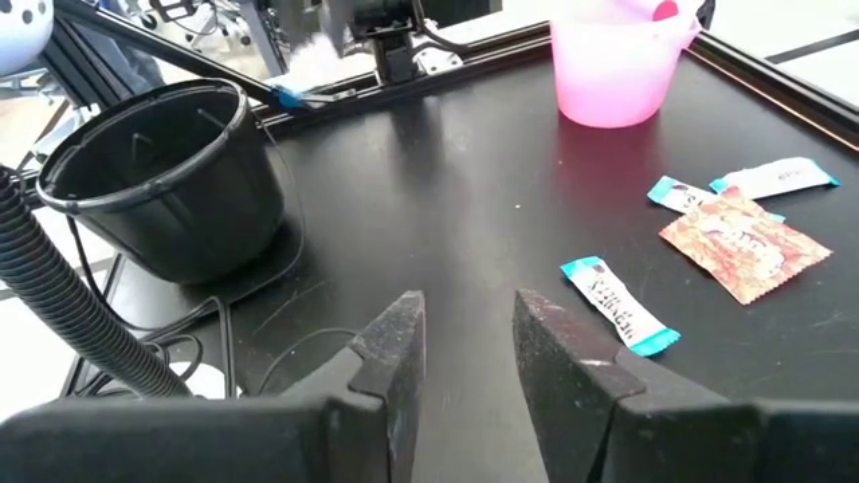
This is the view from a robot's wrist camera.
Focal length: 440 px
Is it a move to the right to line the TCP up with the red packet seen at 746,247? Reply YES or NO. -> YES
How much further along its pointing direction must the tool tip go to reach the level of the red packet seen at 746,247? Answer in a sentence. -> Projected onto the approach axis, the distance from the fingertips to the red packet seen at 746,247 comes to 21.1 cm.
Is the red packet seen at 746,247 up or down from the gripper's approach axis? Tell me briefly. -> Move down.
